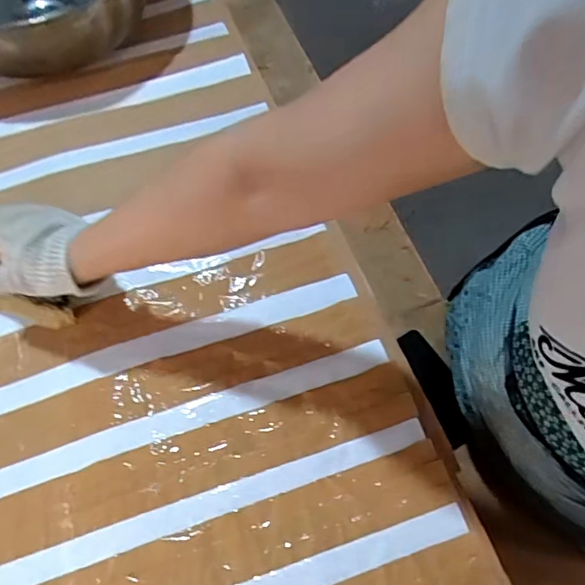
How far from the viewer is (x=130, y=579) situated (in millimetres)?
419

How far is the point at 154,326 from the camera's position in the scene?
1.771 feet

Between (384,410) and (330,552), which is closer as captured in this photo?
(330,552)

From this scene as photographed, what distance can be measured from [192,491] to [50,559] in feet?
0.463

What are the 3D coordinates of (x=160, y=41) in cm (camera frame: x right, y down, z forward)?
(-19.1, -35.3, 77.1)

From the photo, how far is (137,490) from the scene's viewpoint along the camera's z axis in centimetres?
45.5

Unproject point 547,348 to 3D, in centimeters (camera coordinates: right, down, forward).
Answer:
(14.1, 3.3, 27.7)

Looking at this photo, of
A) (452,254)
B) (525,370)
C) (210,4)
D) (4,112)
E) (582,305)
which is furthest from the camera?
(452,254)

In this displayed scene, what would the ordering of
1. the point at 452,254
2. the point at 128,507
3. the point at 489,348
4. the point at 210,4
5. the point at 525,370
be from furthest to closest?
1. the point at 452,254
2. the point at 210,4
3. the point at 489,348
4. the point at 128,507
5. the point at 525,370

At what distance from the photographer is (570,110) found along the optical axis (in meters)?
0.190

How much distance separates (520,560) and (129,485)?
48.0cm

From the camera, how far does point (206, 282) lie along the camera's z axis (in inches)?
22.36

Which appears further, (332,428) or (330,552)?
(332,428)

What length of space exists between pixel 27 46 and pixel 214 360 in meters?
0.485

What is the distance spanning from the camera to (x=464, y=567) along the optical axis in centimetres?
42.0

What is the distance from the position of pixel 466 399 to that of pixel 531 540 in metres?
0.218

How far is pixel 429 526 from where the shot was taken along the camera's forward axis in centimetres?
43.7

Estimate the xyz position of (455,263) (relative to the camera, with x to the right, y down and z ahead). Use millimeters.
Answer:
(308, -47, 963)

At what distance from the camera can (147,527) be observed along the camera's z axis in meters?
0.440

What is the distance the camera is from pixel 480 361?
1.692ft

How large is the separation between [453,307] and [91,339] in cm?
42.7

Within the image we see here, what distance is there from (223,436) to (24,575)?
0.215 m

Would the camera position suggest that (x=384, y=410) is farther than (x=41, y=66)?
No
